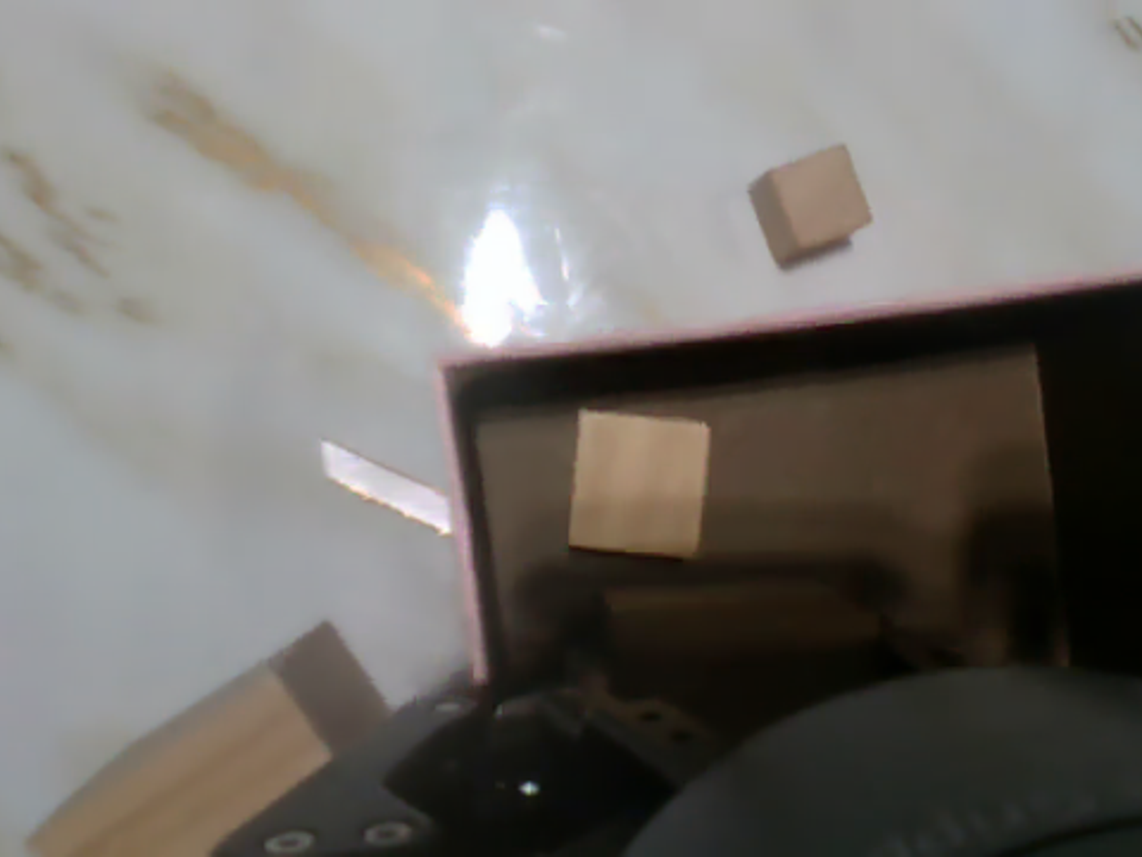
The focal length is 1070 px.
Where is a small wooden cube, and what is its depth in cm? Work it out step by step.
Pixel: (641, 453)
Edges: (633, 553), (645, 418)
Size in the image = √((645 - 633)² + (553 - 418)²) = 136 px
Actual size ≈ 3.0 cm
Distance = focal length × actual size / size in the image = 1070 × 3.0 / 136 = 23.6 cm
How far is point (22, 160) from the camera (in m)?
0.263
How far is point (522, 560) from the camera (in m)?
0.267
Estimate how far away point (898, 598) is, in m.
0.270
